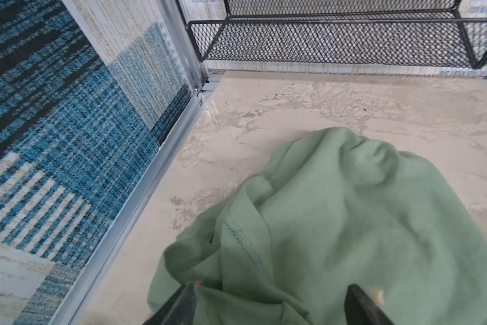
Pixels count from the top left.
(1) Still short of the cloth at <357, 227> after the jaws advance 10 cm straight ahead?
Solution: No.
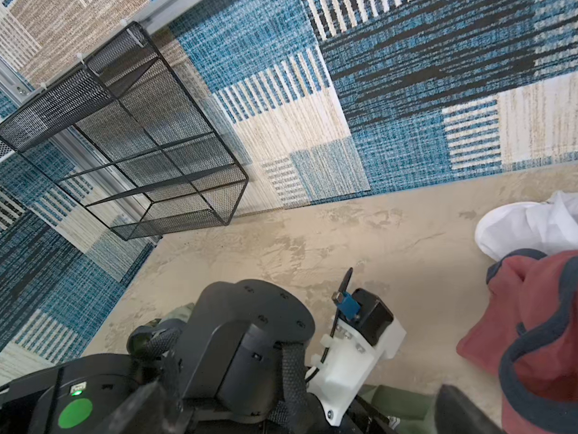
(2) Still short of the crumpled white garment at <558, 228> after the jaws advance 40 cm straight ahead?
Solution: No.
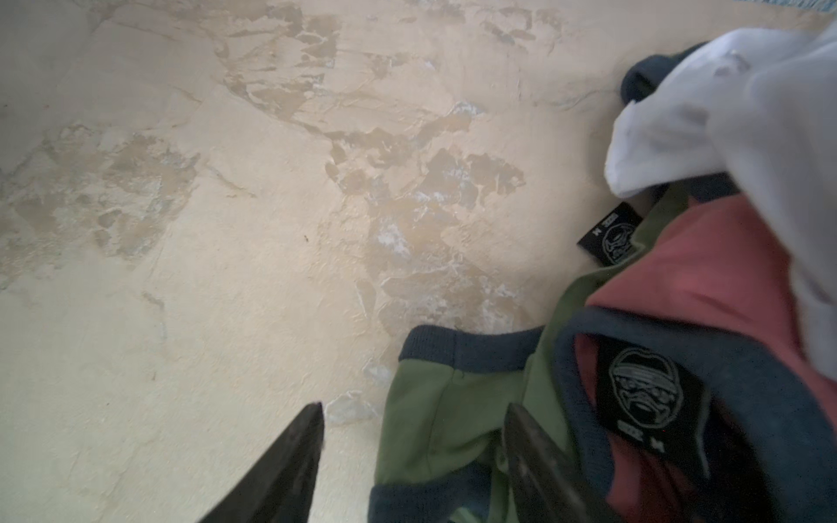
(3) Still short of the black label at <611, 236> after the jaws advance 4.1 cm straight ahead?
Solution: Yes.
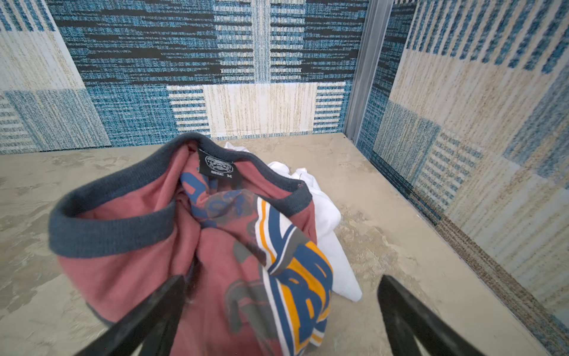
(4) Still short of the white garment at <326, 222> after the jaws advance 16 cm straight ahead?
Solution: No.
